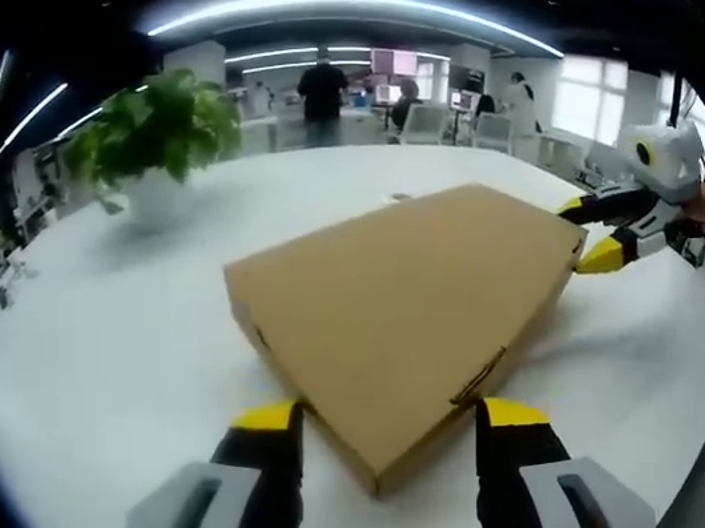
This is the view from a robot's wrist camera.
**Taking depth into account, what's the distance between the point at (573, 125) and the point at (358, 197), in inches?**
209

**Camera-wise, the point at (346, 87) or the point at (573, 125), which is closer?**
point at (346, 87)

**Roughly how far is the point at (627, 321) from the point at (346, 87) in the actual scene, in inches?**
118

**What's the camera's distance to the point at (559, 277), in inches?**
6

